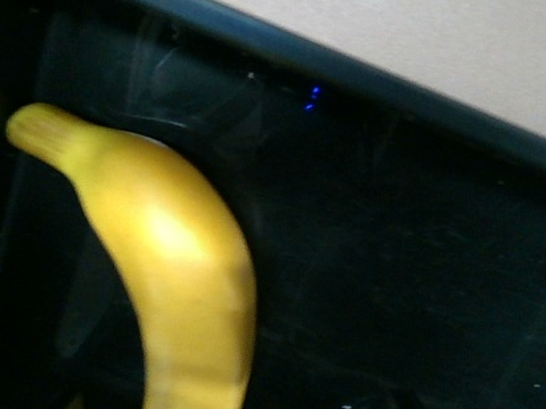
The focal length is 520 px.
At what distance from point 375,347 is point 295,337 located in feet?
0.098

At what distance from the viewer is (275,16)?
16.2 centimetres

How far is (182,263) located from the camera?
15.1 cm

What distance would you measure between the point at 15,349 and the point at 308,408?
12.0 cm

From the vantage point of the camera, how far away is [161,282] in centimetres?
15.1

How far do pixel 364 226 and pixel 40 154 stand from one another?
0.360 ft

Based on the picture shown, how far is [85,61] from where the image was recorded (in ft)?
0.554

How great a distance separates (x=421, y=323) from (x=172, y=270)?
0.094m

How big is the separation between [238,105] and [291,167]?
0.089 feet

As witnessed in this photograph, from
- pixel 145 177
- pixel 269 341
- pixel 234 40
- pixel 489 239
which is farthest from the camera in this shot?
pixel 269 341

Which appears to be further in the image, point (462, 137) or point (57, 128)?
point (57, 128)

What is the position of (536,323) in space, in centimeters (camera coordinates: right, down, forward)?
(9.4, 4.2, 18.2)

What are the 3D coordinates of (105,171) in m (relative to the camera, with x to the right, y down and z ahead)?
(-0.050, -0.010, 0.153)

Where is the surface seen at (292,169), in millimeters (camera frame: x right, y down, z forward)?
(7, -12, 174)

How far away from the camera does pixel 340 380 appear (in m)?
0.197

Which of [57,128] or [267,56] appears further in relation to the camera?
[57,128]

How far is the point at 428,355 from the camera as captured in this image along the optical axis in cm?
19.0

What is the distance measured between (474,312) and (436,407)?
0.043 m

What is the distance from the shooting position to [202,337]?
15.5 cm

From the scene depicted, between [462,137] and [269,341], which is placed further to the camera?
[269,341]

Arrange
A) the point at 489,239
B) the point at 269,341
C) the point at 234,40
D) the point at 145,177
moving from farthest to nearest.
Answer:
the point at 269,341
the point at 489,239
the point at 145,177
the point at 234,40

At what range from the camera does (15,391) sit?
0.213 meters

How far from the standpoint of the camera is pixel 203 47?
6.45 inches
